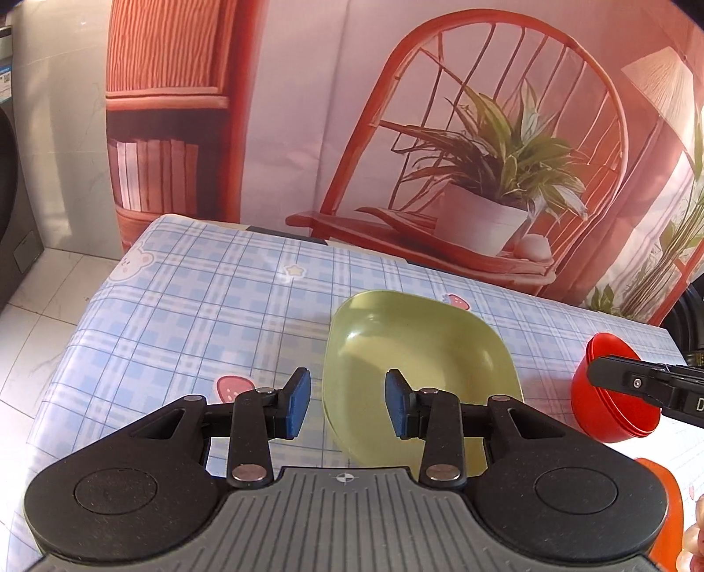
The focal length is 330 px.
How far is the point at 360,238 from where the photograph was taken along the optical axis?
45.2 centimetres

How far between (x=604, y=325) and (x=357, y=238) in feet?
1.317

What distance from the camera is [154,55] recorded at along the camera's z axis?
0.805 ft

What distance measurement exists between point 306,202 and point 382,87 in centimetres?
17.5

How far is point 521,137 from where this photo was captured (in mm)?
333

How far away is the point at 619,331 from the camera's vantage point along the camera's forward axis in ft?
1.252

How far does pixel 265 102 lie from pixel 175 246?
18.4 cm

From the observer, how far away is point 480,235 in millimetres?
434

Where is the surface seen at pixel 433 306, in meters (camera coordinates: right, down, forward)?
(0.066, 0.007, 0.243)

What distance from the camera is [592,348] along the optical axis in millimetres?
236

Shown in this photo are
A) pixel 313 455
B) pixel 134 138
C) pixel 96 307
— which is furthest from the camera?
pixel 134 138

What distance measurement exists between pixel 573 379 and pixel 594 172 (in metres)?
0.317

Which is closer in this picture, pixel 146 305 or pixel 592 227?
pixel 146 305

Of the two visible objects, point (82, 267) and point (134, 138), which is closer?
point (134, 138)

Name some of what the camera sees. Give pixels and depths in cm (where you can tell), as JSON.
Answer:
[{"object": "green dish", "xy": [418, 374], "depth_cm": 23.4}, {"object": "red bowl", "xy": [611, 396]}, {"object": "checked tablecloth", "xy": [198, 308], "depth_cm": 24.0}]

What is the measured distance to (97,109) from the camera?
0.564 m

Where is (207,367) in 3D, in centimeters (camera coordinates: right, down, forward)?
(-9.4, 4.8, 20.7)

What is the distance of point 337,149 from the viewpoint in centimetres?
36.1
